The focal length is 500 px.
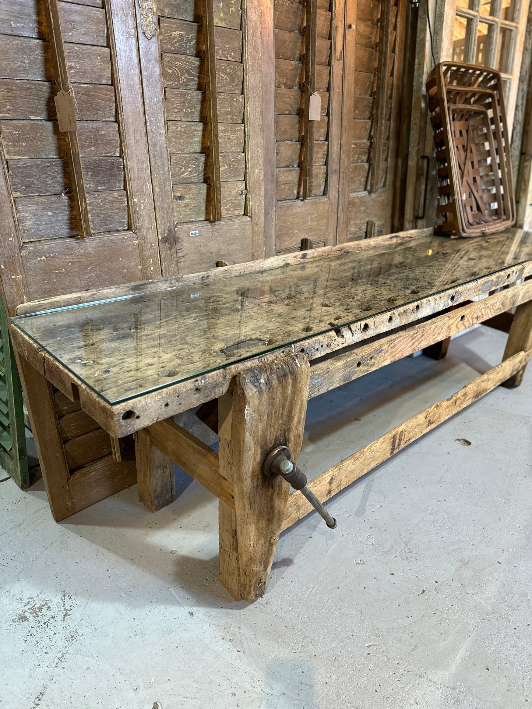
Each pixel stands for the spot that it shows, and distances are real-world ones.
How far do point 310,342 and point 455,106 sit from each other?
2.53 m

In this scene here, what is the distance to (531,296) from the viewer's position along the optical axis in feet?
9.33

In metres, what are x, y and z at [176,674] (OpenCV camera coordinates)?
(-0.27, 0.98, 1.52)

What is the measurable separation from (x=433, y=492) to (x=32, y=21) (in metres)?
2.53

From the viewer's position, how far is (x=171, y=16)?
6.95 ft

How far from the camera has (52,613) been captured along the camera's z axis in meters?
1.73

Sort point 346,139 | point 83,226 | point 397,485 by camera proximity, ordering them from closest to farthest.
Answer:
1. point 83,226
2. point 397,485
3. point 346,139

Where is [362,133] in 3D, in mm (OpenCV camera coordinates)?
(624, -1430, 3217)

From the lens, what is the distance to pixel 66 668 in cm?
154

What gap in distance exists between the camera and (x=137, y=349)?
1474 mm

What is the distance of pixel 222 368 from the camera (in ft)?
4.39

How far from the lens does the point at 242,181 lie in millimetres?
2568

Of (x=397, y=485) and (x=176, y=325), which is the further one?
(x=397, y=485)

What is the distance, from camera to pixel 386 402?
317 centimetres

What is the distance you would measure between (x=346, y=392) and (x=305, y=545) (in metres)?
1.42

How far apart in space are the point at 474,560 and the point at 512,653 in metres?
0.40

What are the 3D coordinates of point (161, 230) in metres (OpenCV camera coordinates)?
(-0.49, -0.57, 2.30)

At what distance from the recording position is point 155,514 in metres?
2.22

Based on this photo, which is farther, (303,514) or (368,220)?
(368,220)

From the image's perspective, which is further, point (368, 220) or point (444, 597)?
point (368, 220)

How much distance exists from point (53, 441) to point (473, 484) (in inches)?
76.9

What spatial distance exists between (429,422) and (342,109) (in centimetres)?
192

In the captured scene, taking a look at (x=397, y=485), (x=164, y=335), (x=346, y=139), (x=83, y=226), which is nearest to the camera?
(x=164, y=335)
